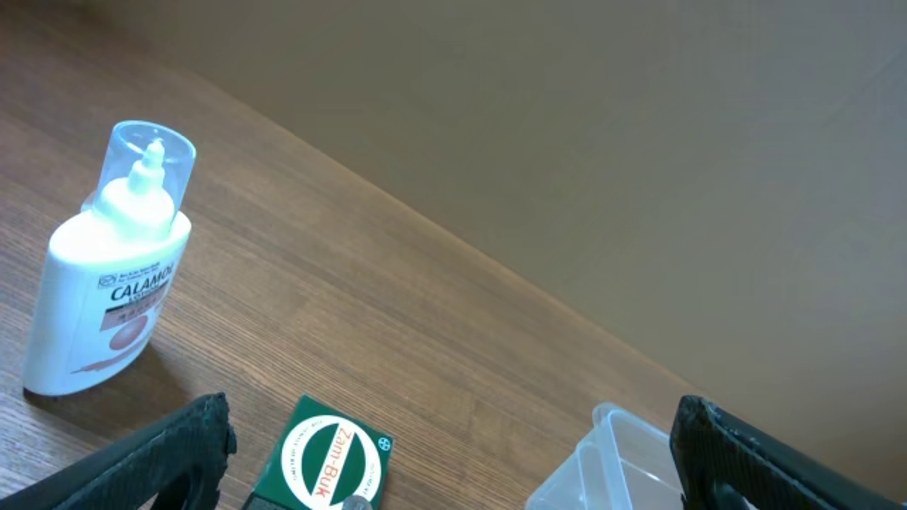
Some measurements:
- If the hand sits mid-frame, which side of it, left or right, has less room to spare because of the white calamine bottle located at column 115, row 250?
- left
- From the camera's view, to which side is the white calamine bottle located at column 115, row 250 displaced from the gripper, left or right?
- left
